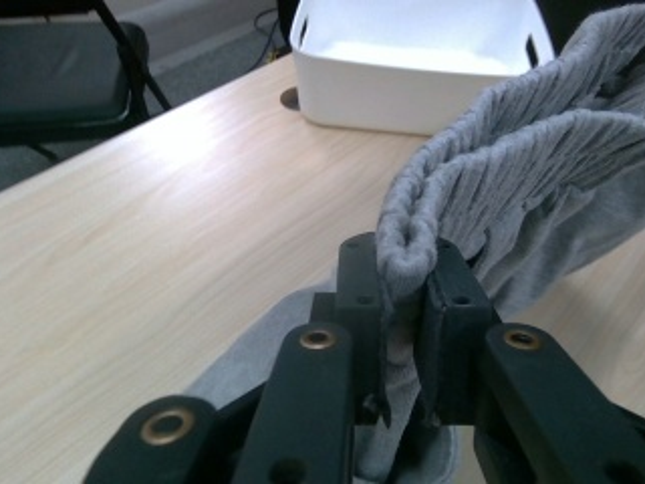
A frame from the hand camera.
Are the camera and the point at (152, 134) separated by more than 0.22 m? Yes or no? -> yes
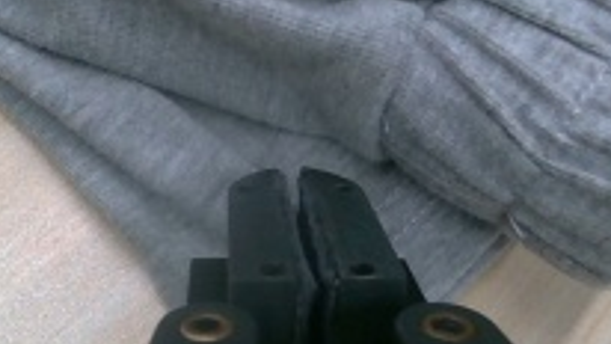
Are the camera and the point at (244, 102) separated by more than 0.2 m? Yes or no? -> no
